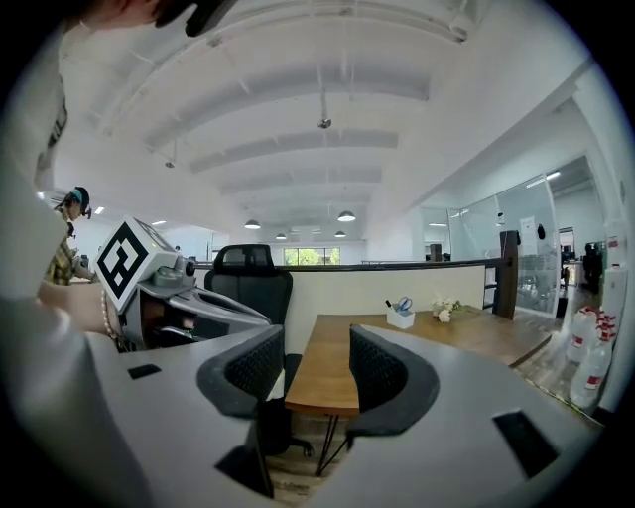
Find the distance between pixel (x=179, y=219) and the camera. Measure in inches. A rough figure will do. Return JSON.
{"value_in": 142}

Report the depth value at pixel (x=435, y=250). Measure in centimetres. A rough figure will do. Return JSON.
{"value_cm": 212}

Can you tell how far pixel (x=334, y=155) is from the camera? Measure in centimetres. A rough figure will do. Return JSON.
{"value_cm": 333}

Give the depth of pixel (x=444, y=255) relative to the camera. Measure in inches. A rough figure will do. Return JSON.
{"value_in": 125}

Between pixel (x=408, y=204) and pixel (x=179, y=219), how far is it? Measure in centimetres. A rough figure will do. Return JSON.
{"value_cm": 620}

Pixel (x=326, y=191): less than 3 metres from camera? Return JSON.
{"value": false}

